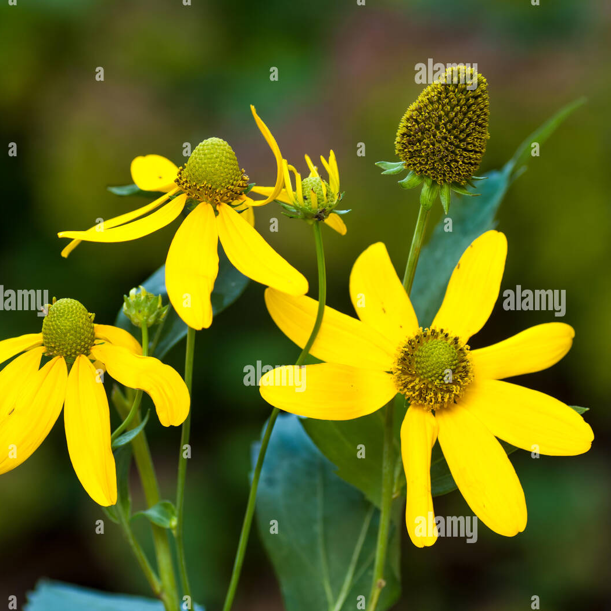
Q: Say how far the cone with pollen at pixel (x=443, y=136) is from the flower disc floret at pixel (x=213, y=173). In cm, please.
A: It comes to 5.8 cm.
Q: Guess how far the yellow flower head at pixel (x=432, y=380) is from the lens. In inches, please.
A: 11.8 in.
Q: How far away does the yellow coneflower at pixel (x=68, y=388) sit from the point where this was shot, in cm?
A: Looks like 29.5 cm.
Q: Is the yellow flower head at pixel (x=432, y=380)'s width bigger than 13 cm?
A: nope
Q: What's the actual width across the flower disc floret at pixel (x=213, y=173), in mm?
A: It's about 17 mm across.
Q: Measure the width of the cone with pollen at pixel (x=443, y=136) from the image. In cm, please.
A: Best guess: 2.2 cm.
